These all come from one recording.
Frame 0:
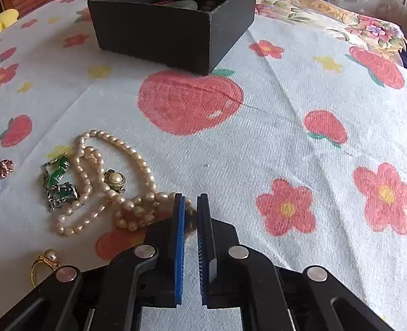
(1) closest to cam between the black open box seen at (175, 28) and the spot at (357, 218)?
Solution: The spot at (357, 218)
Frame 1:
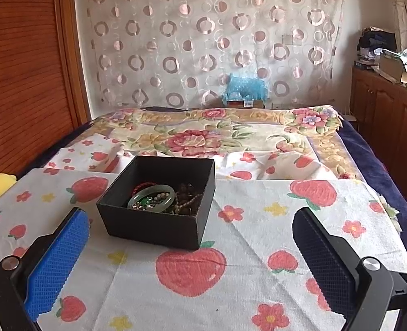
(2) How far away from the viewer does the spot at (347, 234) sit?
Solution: About 0.283 meters
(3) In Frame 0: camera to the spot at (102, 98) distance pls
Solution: About 0.180 meters
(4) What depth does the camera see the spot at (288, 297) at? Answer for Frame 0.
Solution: About 0.070 meters
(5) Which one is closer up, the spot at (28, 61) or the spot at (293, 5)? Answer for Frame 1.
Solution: The spot at (28, 61)
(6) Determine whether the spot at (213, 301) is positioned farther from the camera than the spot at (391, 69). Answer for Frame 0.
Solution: Nope
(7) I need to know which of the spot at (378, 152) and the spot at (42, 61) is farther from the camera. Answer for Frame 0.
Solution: The spot at (42, 61)
